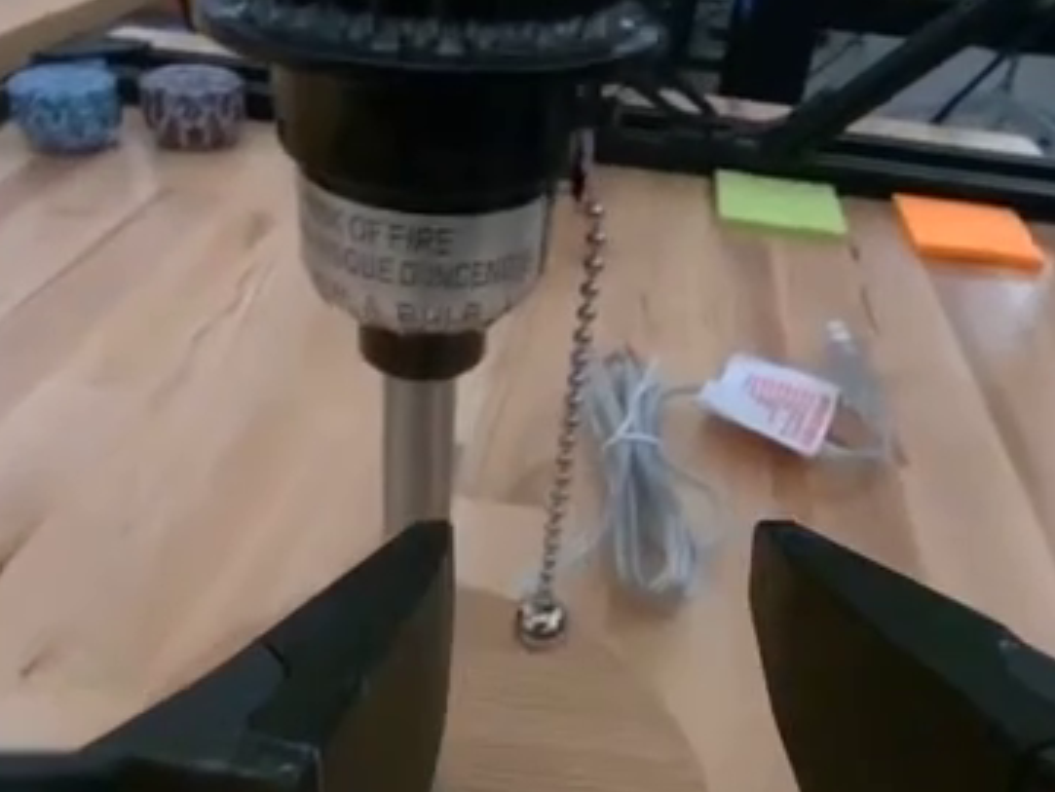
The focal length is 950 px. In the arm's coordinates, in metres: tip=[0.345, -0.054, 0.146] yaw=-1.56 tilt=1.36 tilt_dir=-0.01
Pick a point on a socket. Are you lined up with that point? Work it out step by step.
Socket: at (433, 48)
Going straight down, the gripper lands: below the image
Gap right in the image ≈ -0.025 m
Gap up in the image ≈ 0.027 m
Image right, in the arm's axes = (cos(yaw), sin(yaw)) = (cos(-1.56), sin(-1.56)) = (0.011, -1.000)
Image up, in the arm's axes = (-sin(yaw), cos(yaw)) = (1.000, 0.011)
Move = gap right · image right + gap up · image up = -0.025 · (0.011, -1.000) + 0.027 · (1.000, 0.011) = (0.027, 0.025) m
Target = tip + move = (0.345, -0.054) + (0.027, 0.025) = (0.372, -0.029) m
Length of the move = √(0.027² + 0.025²) = 0.037 m
Lined up (within 0.02 m)? 0.037 ≥ 0.02, so no
